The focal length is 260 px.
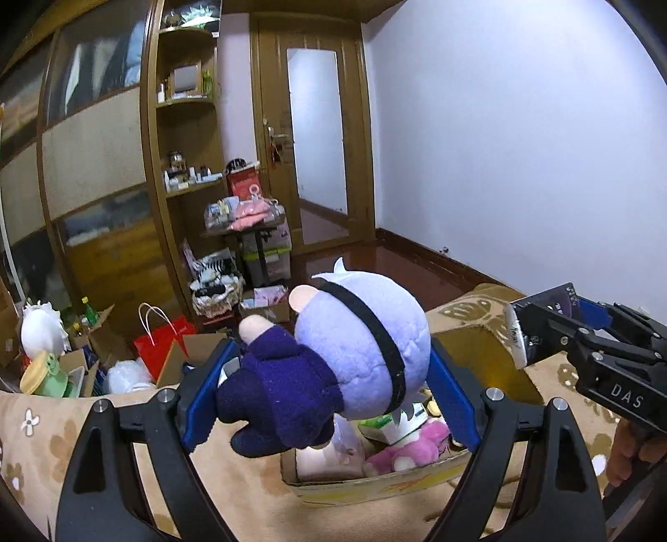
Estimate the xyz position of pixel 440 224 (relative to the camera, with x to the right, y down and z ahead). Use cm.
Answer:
(71.1, -31.1, 154.1)

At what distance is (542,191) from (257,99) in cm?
176.5

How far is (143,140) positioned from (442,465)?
4.381 ft

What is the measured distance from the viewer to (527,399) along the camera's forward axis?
0.580 feet

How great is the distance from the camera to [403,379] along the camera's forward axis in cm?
8.9

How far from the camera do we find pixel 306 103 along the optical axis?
5.242 feet

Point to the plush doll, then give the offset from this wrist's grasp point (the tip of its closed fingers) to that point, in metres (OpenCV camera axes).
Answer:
(350, 359), offset (0.007, -0.004, -0.043)

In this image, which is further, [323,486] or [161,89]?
[161,89]

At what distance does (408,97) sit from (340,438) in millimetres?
1870

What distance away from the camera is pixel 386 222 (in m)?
2.096

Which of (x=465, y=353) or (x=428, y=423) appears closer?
(x=428, y=423)

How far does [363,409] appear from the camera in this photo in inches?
3.55

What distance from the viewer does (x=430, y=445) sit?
0.184 m

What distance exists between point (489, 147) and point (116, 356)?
2.049 meters

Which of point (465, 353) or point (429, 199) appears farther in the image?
point (429, 199)

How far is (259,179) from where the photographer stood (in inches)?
64.41

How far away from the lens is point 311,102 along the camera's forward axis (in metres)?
1.607

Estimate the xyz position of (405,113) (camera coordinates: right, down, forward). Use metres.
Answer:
(0.520, -1.104, 1.484)
